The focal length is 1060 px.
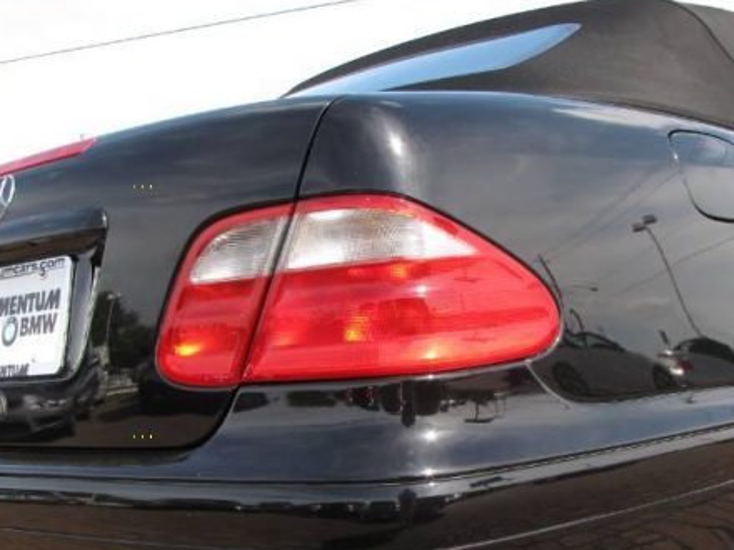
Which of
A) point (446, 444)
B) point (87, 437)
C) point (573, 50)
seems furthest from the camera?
point (573, 50)

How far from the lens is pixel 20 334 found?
5.85 feet

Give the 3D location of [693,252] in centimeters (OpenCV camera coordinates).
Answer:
(53, -4, 168)

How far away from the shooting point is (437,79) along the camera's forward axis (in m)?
2.46

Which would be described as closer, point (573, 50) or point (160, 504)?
point (160, 504)

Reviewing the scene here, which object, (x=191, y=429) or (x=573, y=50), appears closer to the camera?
(x=191, y=429)

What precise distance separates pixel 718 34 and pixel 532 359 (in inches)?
51.6

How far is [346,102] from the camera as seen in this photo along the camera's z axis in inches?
61.6

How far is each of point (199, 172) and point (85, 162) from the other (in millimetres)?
268

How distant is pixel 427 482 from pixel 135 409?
1.61ft

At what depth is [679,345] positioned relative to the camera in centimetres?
160

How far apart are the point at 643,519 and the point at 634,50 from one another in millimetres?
1161

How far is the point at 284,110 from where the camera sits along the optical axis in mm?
1602

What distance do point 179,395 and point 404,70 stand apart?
142cm

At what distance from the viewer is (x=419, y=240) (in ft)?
4.80

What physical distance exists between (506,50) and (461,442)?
4.58 feet

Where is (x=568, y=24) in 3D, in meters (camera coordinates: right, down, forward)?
(0.48, -0.60, 2.54)

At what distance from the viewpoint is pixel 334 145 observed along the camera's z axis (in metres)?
1.52

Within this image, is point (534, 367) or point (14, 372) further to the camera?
point (14, 372)

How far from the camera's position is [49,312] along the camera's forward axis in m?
1.74

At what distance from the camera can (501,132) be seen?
1.61 metres

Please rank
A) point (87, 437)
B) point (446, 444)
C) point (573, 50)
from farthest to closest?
point (573, 50), point (87, 437), point (446, 444)

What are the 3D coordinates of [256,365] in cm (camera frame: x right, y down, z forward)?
(-15, 13, 148)
